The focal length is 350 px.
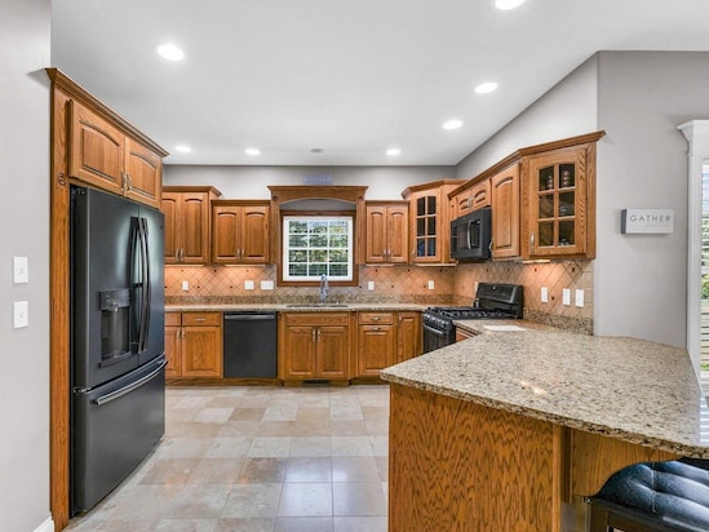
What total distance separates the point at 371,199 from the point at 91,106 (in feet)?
10.9

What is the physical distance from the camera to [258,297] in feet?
15.5

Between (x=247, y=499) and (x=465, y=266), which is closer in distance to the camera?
(x=247, y=499)

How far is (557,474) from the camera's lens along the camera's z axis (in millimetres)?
1064

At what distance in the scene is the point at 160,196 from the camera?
9.10 ft

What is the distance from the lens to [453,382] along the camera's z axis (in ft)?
4.16

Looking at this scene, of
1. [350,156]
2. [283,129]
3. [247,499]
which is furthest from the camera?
[350,156]

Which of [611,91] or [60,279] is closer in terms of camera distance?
[60,279]

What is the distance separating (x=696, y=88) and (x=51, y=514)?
15.0ft

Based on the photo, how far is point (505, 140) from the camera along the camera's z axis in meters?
3.58

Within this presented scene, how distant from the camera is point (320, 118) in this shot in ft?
10.9

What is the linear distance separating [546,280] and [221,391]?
348 cm

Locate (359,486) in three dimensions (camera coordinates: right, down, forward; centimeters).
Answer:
(3, 139, 224)

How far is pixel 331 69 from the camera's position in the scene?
8.31ft

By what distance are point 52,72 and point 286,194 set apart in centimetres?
285

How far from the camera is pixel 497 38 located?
224 cm

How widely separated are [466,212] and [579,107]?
54.8 inches

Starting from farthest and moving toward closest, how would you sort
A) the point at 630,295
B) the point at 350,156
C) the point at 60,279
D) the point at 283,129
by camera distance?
the point at 350,156 → the point at 283,129 → the point at 630,295 → the point at 60,279

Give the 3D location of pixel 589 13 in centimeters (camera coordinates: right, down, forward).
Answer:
(132, -142, 206)

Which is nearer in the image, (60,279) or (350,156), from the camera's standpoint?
(60,279)

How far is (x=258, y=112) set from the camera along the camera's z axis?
10.5 feet

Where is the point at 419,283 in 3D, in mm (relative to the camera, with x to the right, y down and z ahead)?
(873, 239, 4904)

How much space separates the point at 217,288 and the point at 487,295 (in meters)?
3.35
